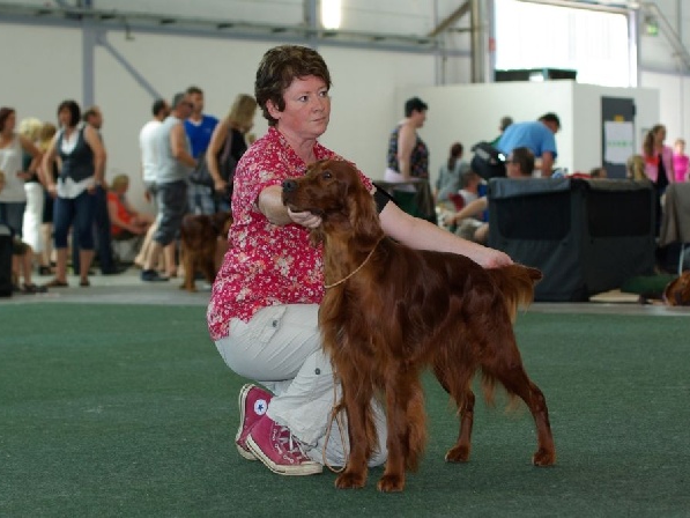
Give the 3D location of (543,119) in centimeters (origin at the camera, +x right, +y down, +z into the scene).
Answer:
(188, -132, 1242)

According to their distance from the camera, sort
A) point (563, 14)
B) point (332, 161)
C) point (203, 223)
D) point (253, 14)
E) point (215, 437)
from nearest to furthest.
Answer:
1. point (332, 161)
2. point (215, 437)
3. point (203, 223)
4. point (253, 14)
5. point (563, 14)

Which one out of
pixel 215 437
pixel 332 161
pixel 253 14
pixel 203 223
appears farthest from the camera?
pixel 253 14

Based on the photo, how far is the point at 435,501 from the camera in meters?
3.01

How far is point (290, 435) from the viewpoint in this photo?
135 inches

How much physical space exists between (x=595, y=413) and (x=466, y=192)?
9.95m

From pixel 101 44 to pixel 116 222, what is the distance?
215 centimetres

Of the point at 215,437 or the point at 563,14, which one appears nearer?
the point at 215,437

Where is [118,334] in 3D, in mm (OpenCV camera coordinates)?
(-1232, 412, 7155)

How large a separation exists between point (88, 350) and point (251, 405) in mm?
2889

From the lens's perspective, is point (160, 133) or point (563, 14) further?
point (563, 14)

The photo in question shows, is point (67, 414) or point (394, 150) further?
point (394, 150)

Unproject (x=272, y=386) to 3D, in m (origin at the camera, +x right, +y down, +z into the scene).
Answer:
(-0.20, 0.36, 3.69)

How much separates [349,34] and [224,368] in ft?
43.0

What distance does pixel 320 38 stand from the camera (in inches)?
701

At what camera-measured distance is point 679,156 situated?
735 inches

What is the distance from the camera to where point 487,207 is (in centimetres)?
970

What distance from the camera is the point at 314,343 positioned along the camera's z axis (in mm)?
3372

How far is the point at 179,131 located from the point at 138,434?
749 centimetres

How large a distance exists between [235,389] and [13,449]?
1.31 m

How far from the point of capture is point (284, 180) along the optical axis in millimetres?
2974

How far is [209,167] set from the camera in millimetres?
10111

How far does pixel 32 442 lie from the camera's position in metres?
3.91
